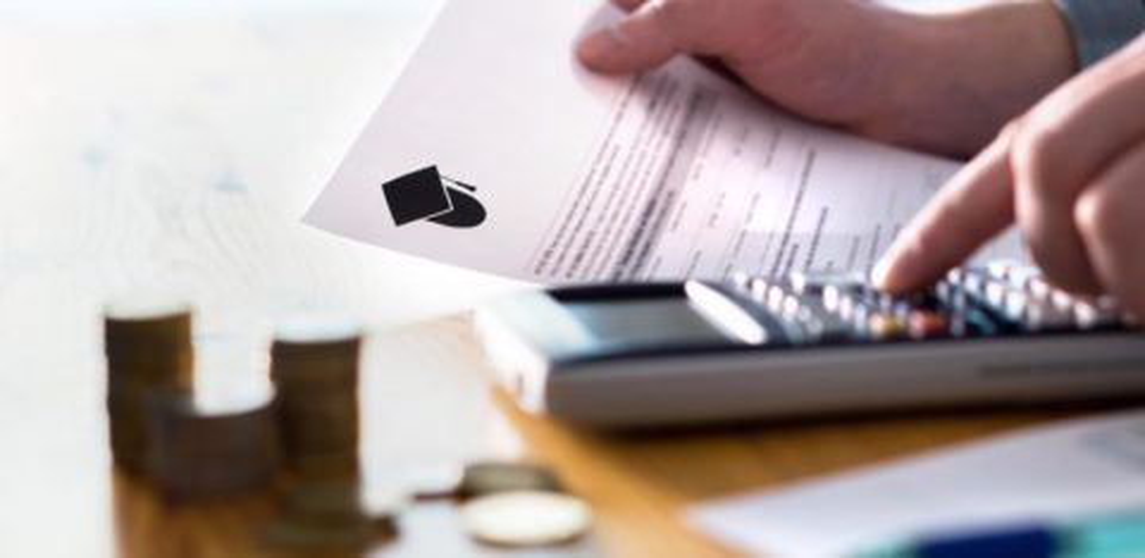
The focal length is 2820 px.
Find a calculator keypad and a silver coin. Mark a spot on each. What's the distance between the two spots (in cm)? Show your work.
Calculator keypad: pixel (929, 311), depth: about 62.6 cm
Silver coin: pixel (525, 518), depth: about 53.5 cm
Gap across the image: about 9.6 cm
Depth gap = 62.6 - 53.5 = 9.1 cm
Distance = sqrt(gap across the image^2 + depth gap^2) = sqrt(9.6^2 + 9.1^2) = 13.2 cm
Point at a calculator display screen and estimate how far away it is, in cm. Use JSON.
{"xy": [645, 323], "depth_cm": 62.7}
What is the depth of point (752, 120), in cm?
84.8
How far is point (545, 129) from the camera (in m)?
0.782
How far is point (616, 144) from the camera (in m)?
0.791
